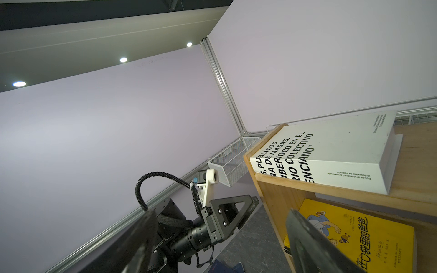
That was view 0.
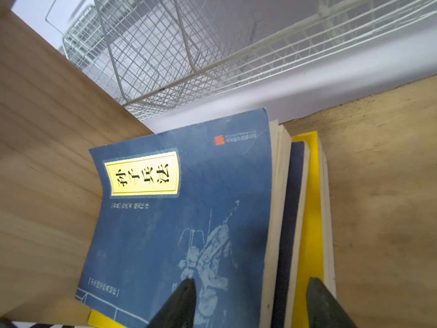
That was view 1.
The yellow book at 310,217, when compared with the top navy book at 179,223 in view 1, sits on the right.
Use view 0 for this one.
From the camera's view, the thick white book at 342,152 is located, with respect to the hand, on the right.
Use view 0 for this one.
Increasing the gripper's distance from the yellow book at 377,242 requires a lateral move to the left.
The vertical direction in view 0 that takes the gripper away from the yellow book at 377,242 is up.
